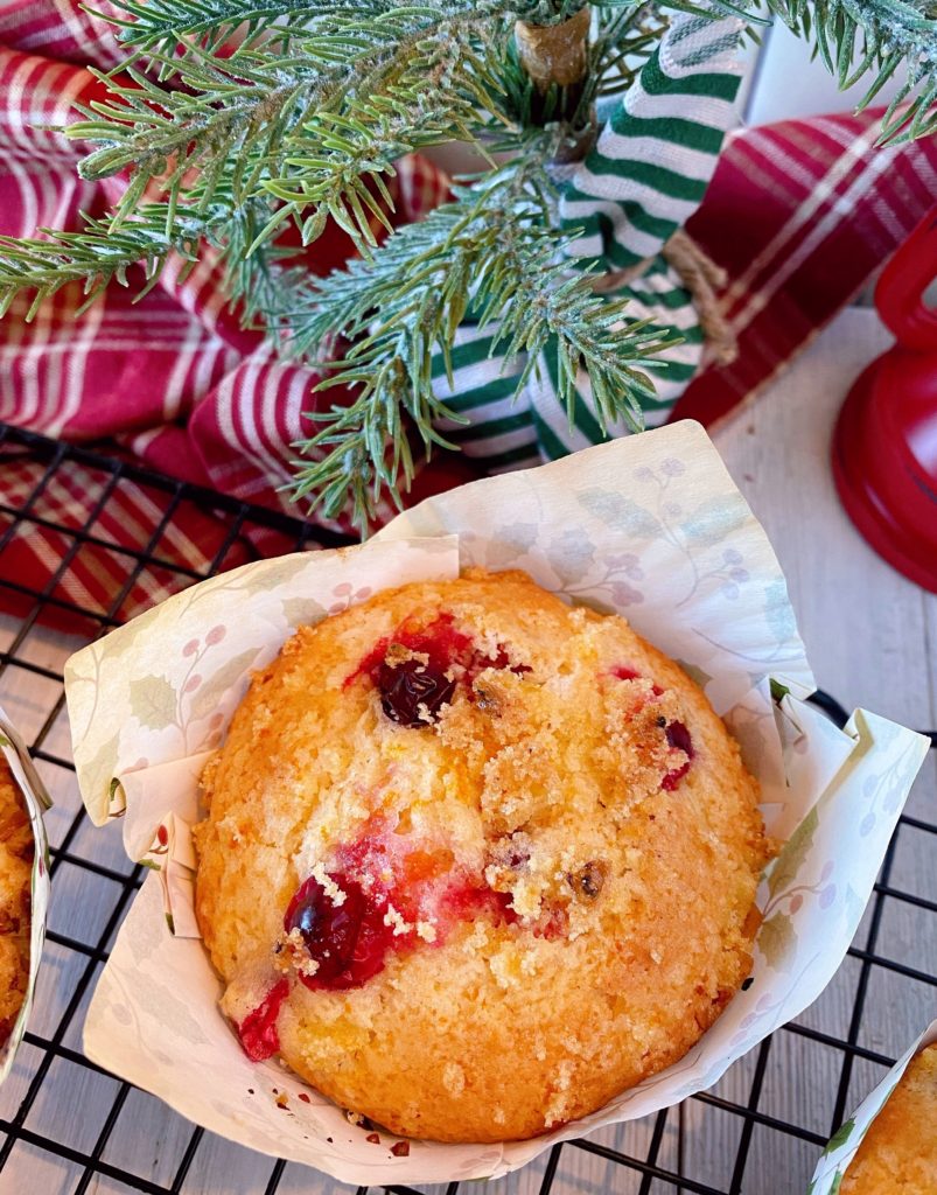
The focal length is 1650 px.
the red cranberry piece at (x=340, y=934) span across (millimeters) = 11
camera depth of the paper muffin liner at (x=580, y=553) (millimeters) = 232
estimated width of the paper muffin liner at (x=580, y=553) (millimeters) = 99
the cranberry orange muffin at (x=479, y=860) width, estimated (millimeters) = 71
